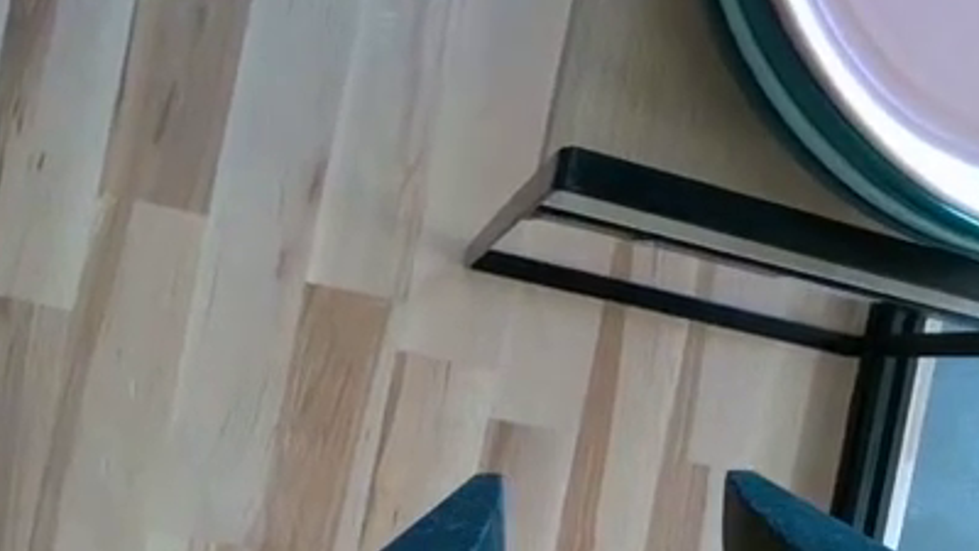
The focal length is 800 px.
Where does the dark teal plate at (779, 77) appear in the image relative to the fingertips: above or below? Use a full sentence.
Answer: The dark teal plate at (779, 77) appears above the fingertips in the image.
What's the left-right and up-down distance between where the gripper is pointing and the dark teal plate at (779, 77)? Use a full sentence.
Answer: Lining the jaws up with the dark teal plate at (779, 77) requires a translation of 4.4 centimeters right and 5.5 centimeters up.
